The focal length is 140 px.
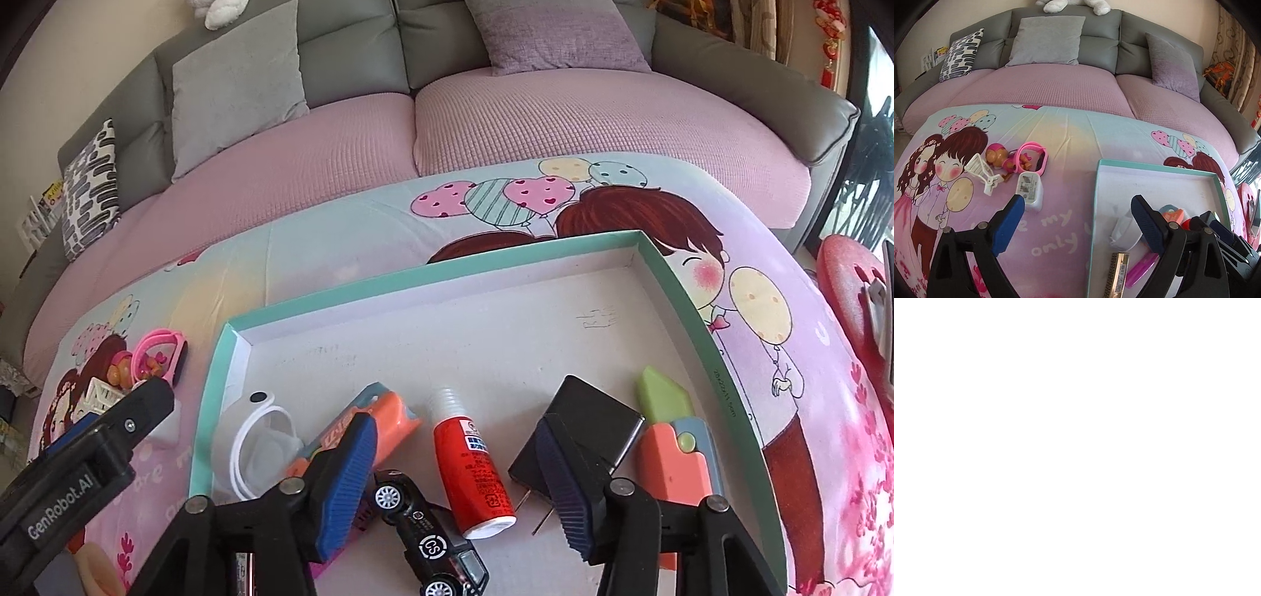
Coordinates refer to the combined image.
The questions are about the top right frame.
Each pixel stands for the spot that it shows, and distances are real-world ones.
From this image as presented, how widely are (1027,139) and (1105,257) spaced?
233 millimetres

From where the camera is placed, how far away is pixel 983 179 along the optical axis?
151 mm

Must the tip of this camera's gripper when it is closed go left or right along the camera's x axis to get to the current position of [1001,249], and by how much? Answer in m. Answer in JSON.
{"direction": "left", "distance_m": 0.046}

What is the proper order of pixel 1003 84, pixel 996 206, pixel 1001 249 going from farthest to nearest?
1. pixel 1003 84
2. pixel 996 206
3. pixel 1001 249

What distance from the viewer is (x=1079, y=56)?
65.8 centimetres

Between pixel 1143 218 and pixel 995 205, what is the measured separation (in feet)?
0.614

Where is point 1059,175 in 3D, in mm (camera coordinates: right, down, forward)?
(-27, 27, 214)

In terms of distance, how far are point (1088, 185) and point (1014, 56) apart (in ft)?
2.529

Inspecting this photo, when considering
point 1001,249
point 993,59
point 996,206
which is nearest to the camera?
point 1001,249

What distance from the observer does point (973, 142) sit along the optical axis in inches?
9.12

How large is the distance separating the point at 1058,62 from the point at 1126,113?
18.81 inches

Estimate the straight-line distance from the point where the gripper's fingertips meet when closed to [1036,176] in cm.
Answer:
6.3

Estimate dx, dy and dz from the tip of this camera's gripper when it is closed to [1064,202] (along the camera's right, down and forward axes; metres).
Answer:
(-0.017, 0.027, 0.058)

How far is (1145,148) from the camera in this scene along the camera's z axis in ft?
0.878

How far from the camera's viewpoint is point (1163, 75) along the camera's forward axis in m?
0.566

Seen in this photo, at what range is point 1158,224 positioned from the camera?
2.75 inches

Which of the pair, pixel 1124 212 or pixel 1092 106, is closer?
pixel 1124 212

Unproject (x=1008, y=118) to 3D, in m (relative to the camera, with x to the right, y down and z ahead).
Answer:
(-0.156, -0.090, 0.288)

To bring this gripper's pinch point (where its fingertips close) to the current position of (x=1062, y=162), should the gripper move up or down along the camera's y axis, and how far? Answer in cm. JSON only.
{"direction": "up", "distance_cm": 2.7}

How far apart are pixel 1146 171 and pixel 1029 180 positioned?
17.8 cm

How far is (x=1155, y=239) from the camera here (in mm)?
67

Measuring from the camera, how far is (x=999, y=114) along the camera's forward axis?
0.975 ft

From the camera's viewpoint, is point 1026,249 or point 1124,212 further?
point 1124,212

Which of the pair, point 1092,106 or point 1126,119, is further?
point 1092,106

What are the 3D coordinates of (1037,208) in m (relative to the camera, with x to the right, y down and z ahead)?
(-0.050, 0.064, 0.166)

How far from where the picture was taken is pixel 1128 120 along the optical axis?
1.079ft

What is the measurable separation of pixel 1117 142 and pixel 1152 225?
21.3 centimetres
